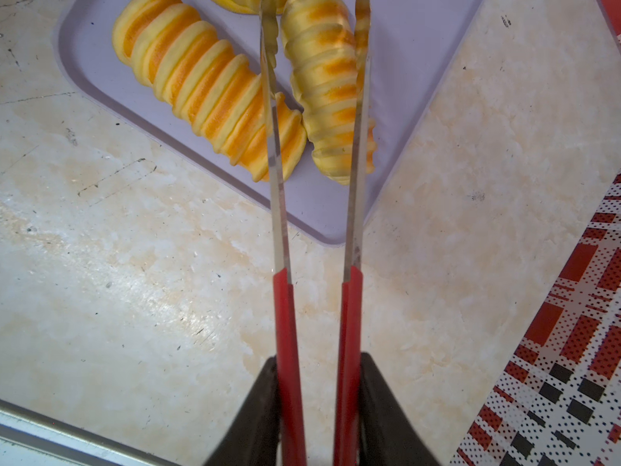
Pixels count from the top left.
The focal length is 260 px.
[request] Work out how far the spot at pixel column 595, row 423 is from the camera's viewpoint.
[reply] Approx. 31.9 centimeters.
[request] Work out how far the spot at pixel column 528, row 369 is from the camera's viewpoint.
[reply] Approx. 40.0 centimeters.
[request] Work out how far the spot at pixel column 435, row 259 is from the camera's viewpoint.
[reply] Approx. 30.7 centimeters.
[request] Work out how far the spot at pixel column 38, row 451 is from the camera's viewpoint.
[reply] Approx. 21.8 centimeters.
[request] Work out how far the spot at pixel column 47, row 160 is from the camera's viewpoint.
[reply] Approx. 19.5 centimeters.
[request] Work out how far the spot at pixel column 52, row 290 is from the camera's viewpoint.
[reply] Approx. 20.7 centimeters.
